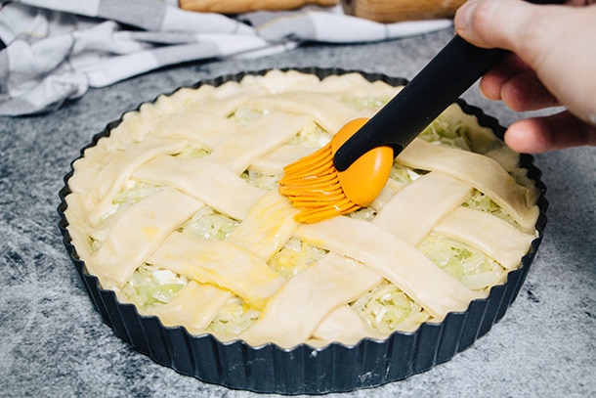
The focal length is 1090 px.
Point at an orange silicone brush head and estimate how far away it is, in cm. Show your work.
Position in the image: (335, 184)
Edge pixels: (289, 199), (393, 153)
Span in pixels = sqrt((393 - 289)**2 + (199 - 153)**2) = 114 px
Actual span ~ 6.0 cm
Depth = focal length * actual span / span in pixels = 1090 * 6.0 / 114 = 57.4 cm
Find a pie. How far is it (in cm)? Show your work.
Position in the image: (248, 238)
Edge pixels: (68, 202), (533, 226)
Span in pixels = sqrt((533 - 68)**2 + (226 - 202)**2) = 466 px
Actual span ~ 24.7 cm
Depth = focal length * actual span / span in pixels = 1090 * 24.7 / 466 = 57.8 cm
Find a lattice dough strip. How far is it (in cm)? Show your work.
Position in the image: (392, 262)
Edge pixels: (300, 225), (468, 303)
Span in pixels = sqrt((468 - 300)**2 + (303 - 225)**2) = 185 px
Actual span ~ 9.3 cm
Depth = focal length * actual span / span in pixels = 1090 * 9.3 / 185 = 54.8 cm
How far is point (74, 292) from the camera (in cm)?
61.7
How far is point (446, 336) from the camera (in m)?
0.538
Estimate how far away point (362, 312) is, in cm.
54.5
